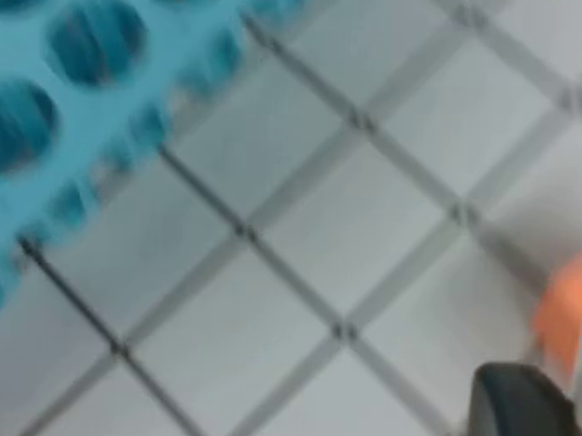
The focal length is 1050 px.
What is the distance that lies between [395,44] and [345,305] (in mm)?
90

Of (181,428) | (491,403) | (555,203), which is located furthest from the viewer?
(555,203)

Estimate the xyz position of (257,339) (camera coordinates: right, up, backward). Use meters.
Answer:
(-0.010, -0.035, -0.299)

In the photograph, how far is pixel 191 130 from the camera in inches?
12.89

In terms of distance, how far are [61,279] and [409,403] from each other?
10.6 cm

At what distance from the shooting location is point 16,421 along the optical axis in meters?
0.291

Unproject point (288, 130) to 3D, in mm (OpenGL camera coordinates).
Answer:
(-1, 27, -326)

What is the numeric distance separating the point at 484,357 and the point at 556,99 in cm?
8.7

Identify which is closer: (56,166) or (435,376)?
(56,166)

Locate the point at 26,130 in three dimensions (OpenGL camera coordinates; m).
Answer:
(-0.072, 0.024, -0.286)

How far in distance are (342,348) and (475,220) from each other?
0.056 m

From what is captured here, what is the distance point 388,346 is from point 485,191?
0.187 feet

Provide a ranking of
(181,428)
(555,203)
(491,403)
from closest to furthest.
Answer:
(491,403) → (181,428) → (555,203)

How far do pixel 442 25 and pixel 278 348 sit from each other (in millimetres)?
120

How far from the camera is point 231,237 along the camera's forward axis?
1.025 feet

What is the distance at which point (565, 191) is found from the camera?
1.034 ft

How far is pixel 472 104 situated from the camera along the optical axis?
1.076 ft

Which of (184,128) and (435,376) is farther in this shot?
(184,128)

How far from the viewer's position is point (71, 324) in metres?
0.302

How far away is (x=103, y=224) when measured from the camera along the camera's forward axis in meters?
0.315

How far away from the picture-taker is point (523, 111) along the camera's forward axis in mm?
327

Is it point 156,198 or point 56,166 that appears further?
point 156,198

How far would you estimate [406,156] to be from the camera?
0.321m
